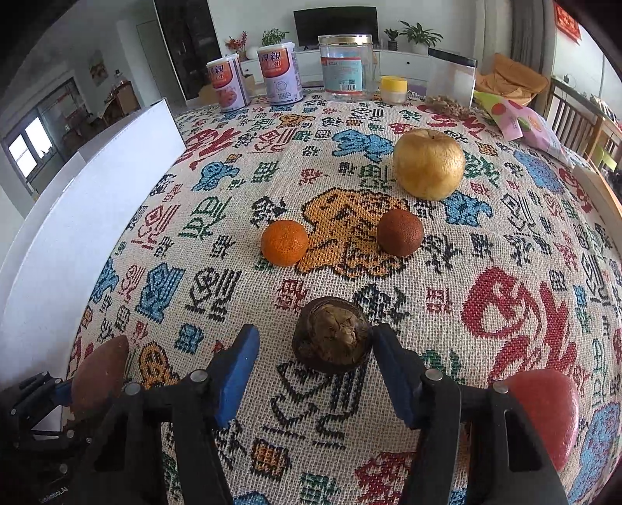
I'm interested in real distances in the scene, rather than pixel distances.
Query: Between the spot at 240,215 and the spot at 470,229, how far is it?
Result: 19.6 cm
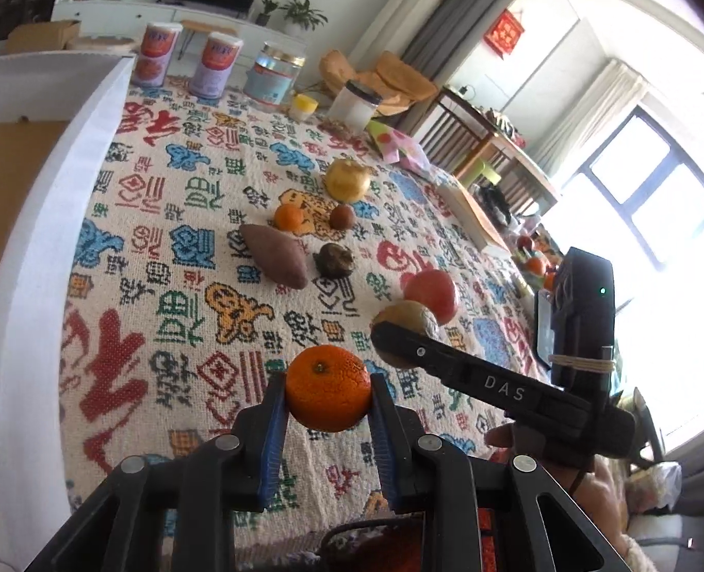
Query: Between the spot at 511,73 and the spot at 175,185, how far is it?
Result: 311.7 cm
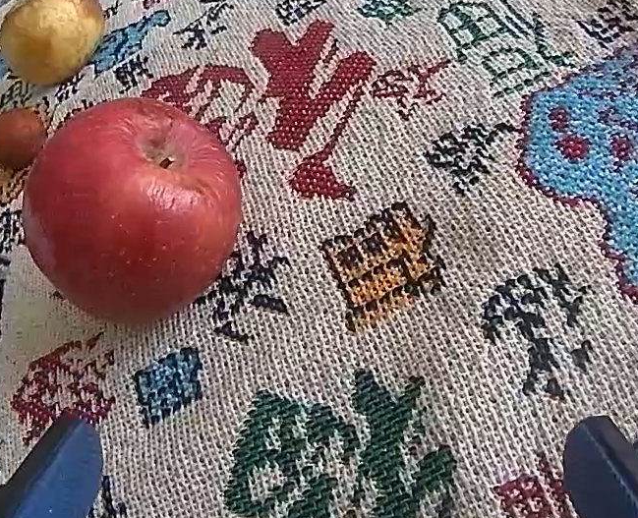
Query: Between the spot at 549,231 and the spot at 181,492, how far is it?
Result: 12.6 cm
